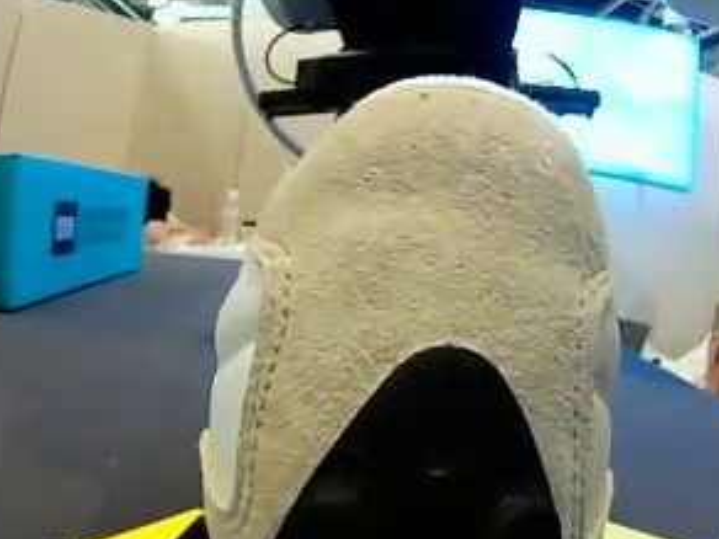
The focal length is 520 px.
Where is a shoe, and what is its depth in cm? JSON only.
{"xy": [419, 286], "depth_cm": 8.0}
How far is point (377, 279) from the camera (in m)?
0.080
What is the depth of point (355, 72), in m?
0.183
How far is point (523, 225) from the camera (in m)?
0.082
